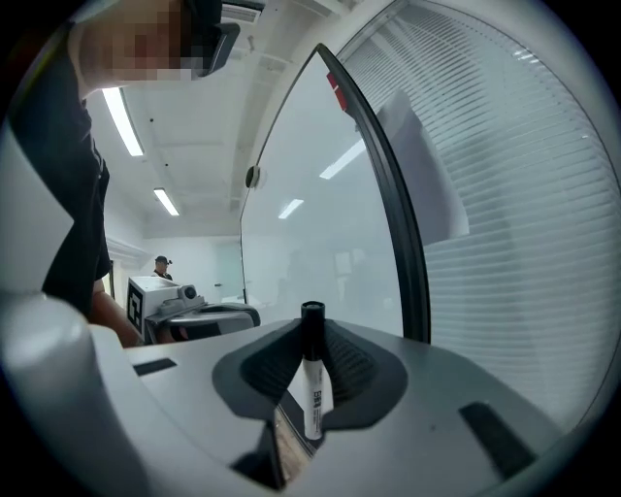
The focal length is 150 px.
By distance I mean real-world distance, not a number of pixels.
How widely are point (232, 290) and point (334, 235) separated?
4.729 metres

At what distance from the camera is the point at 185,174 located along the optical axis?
2441mm

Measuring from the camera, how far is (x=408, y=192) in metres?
0.113

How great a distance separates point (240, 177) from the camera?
3.102 metres

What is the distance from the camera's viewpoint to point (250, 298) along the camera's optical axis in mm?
973

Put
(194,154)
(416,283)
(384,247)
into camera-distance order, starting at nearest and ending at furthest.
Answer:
1. (416,283)
2. (384,247)
3. (194,154)

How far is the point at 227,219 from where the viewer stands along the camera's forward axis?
15.144ft

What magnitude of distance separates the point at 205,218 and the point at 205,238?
2.205 feet

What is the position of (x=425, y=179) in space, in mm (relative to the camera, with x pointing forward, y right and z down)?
(101, 100, -61)

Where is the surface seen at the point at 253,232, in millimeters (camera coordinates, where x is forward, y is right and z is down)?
(703, -288, -81)

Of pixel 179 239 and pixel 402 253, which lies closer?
pixel 402 253

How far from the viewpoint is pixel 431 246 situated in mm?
102

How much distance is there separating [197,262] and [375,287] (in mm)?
5164

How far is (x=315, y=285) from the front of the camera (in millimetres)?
239

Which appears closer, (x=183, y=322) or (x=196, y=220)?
(x=183, y=322)

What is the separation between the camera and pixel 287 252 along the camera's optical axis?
340mm

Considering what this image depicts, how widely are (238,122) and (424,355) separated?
116.90 inches
